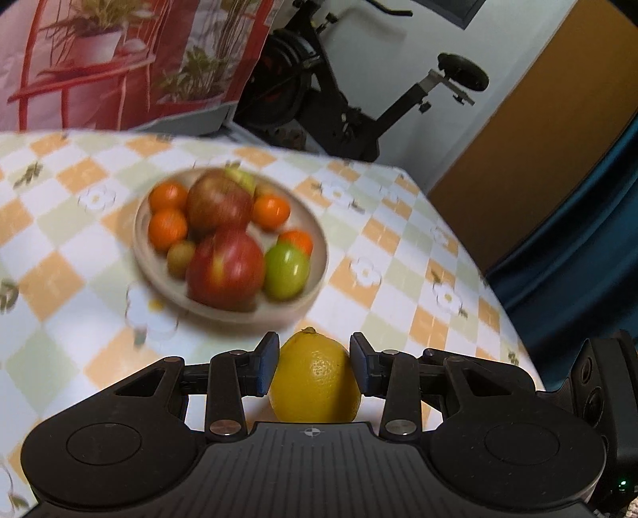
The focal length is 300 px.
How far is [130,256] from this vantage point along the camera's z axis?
0.233m

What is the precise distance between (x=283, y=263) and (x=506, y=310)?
80.6cm

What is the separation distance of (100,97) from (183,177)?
641mm

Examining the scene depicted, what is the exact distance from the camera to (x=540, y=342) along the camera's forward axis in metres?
0.548

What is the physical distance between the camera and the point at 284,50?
985 mm

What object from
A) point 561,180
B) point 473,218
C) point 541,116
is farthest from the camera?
point 473,218

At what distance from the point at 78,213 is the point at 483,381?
341 millimetres

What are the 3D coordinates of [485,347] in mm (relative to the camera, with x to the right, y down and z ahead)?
(242, 109, 367)

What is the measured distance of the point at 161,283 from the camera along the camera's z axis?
0.693 feet

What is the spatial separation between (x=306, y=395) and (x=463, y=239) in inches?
34.07

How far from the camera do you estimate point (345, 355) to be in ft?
0.517

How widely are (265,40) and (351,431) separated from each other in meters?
1.330

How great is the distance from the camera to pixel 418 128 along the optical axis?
1.243m

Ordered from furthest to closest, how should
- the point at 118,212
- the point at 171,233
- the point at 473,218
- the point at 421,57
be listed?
the point at 421,57 > the point at 473,218 > the point at 118,212 > the point at 171,233

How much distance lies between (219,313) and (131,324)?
75mm

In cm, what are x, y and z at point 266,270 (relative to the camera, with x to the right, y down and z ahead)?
(-4.2, -0.1, 25.3)

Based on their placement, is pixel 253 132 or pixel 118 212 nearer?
pixel 118 212

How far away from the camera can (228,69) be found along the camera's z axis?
3.014 feet

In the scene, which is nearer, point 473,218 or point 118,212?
point 118,212

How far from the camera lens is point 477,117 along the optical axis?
1.073 meters

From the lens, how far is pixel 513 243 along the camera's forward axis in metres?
0.767

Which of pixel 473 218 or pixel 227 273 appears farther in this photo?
pixel 473 218

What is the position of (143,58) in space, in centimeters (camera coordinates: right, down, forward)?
(-49.2, -60.9, 58.0)
